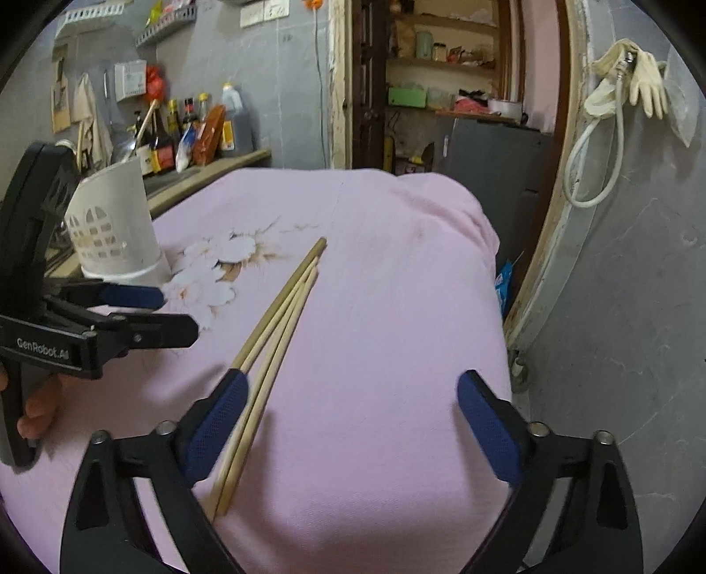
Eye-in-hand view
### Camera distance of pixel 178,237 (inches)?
11.8 inches

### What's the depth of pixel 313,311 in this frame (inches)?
7.6 inches

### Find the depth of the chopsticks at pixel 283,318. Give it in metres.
0.187 metres

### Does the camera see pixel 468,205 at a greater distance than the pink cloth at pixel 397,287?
yes

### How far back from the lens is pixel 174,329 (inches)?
4.8 inches

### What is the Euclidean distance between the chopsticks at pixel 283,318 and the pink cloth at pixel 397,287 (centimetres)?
9.1 centimetres

